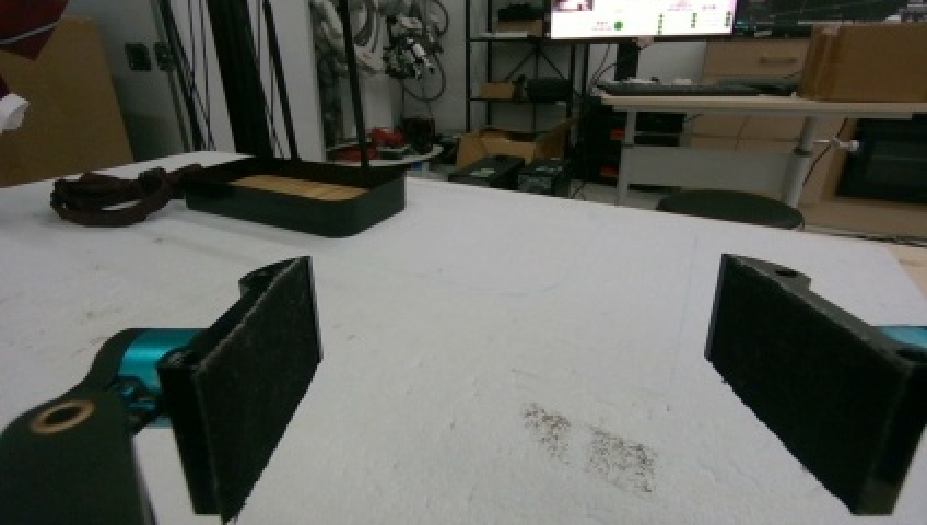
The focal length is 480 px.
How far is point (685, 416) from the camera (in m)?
0.189
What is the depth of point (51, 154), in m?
1.479
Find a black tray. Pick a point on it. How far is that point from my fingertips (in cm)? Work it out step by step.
Where the fingertips would meet: pixel (500, 289), depth ≈ 11.2 cm
Black tray: pixel (322, 217), depth ≈ 36.4 cm
Ahead = object depth - fingertip depth = 36.4 - 11.2 = 25.2 cm
Right of the fingertips ≈ -11.7 cm
Down from the fingertips ≈ -4.0 cm
Total distance = √(ahead² + right² + down²) = √(25.2² + (-11.7)² + (-4.0)²) = 28.1 cm
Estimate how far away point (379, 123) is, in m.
3.174
